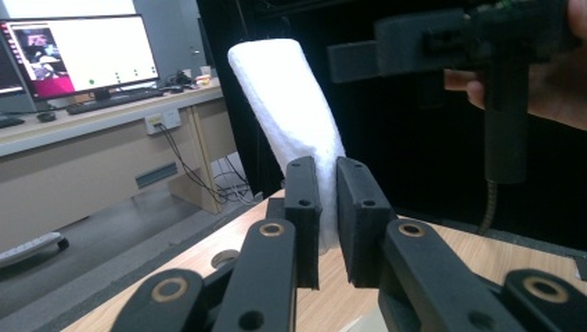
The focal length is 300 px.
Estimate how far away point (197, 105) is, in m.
1.483
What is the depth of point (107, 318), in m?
0.406
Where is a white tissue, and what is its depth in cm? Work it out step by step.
Location: (281, 90)
Endpoints: (258, 42), (336, 203)
Size in pixels = √((336 - 258)² + (203 - 42)²) = 179 px
True size ≈ 6.2 cm
Depth = focal length · true size / size in pixels = 300 · 6.2 / 179 = 10.4 cm
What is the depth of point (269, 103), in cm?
9.8
